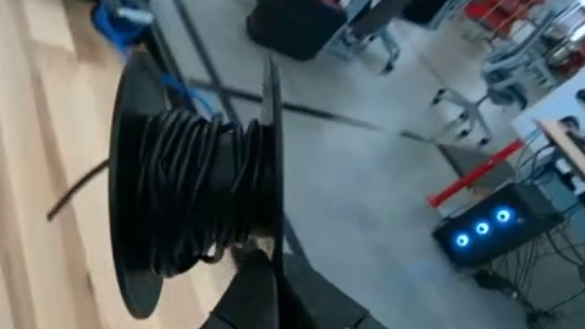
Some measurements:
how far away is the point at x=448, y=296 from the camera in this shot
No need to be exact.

238 centimetres

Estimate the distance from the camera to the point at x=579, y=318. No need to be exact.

287 centimetres

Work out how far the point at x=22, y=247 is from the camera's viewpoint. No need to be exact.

30 centimetres

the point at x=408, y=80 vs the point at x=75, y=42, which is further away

The point at x=408, y=80

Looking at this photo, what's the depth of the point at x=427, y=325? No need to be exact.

209 centimetres

